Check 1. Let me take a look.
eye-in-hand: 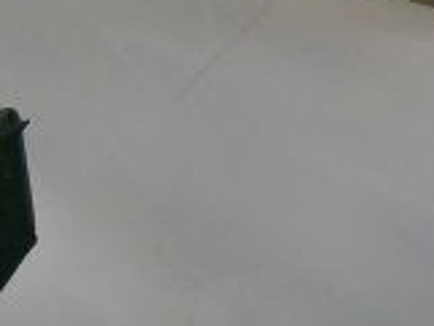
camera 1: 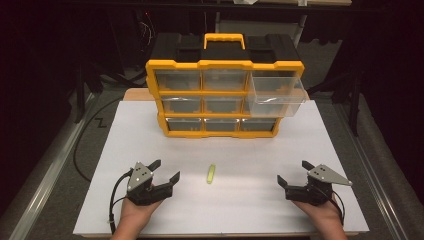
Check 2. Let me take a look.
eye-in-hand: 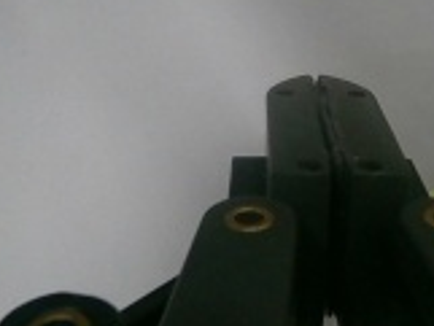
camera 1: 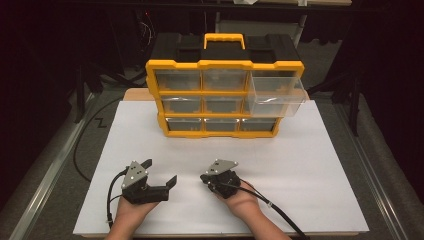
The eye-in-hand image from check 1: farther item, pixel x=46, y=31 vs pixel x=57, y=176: pixel x=46, y=31
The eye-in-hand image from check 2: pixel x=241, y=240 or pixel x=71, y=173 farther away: pixel x=71, y=173
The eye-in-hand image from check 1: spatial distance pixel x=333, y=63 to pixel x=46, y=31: 11 centimetres
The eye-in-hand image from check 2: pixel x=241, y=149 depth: 12 centimetres
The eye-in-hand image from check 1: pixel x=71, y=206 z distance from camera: 18 centimetres
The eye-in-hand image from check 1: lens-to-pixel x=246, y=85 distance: 21 centimetres
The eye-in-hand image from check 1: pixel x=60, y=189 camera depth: 18 centimetres
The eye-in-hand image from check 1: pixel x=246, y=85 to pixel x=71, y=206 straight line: 7 centimetres
